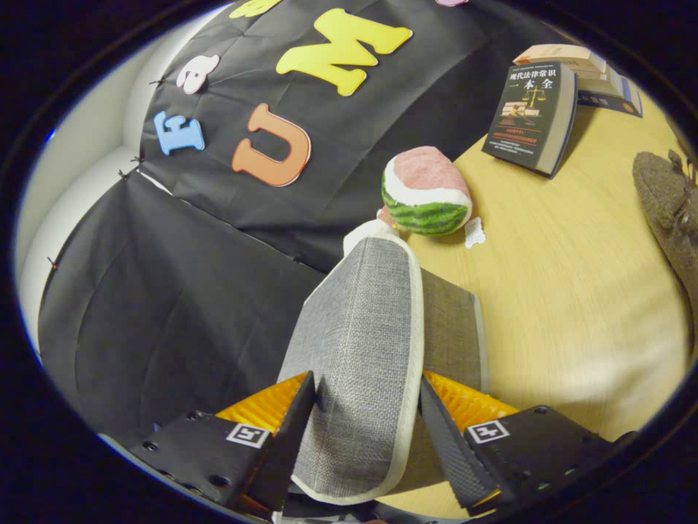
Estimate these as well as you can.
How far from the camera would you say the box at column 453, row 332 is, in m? 0.207 meters
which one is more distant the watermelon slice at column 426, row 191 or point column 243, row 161 point column 243, row 161
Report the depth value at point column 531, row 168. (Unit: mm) 252 millimeters
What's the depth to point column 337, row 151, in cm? 68.6 centimeters
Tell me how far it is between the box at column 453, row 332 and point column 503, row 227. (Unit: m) 0.233 meters
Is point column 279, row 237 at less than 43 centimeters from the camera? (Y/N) N
